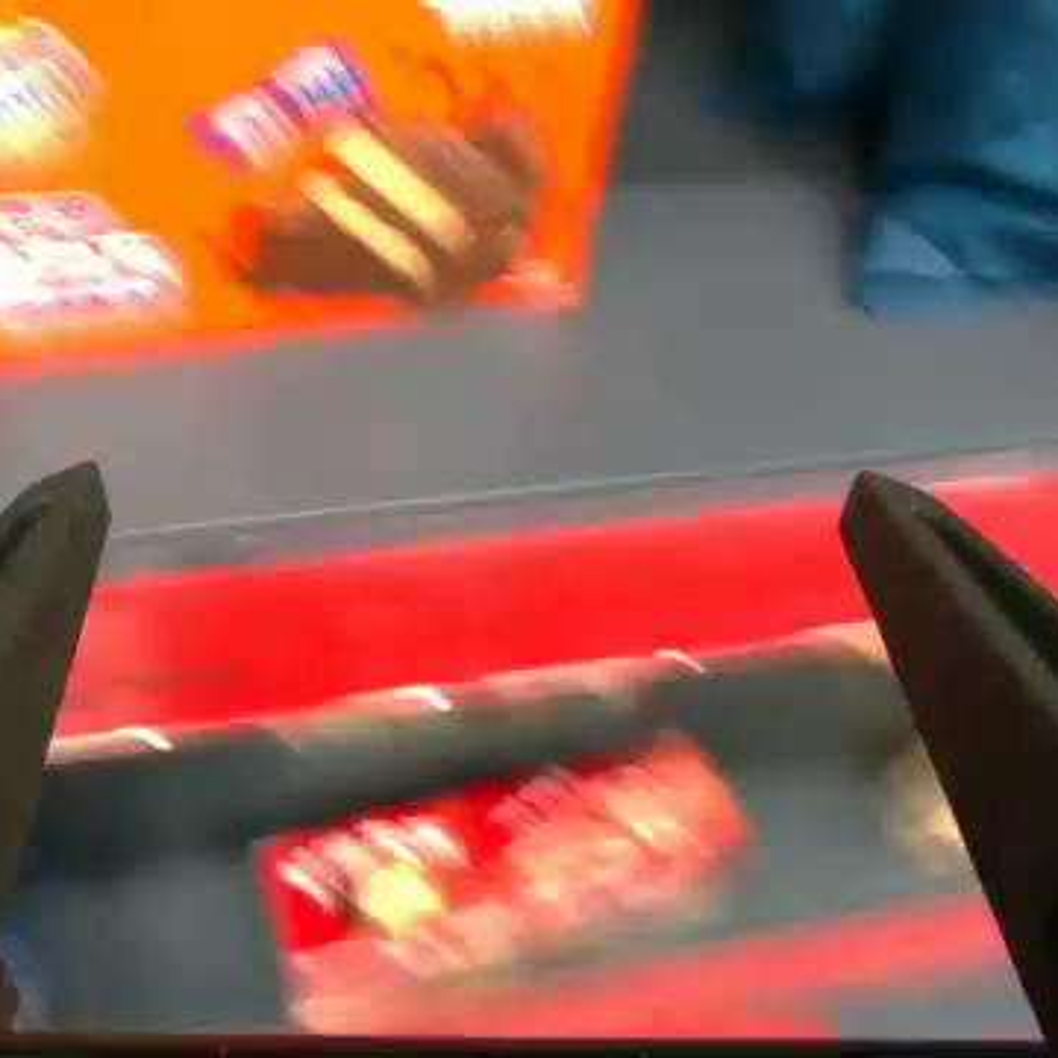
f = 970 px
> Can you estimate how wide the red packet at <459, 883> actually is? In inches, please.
I'd say 3.8 inches.
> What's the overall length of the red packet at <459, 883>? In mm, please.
272 millimetres, roughly.
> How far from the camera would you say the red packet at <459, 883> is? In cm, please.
53.1 centimetres.
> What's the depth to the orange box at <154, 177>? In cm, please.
About 27.2 centimetres from the camera.
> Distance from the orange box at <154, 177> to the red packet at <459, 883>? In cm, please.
Straight line: 40.5 centimetres.
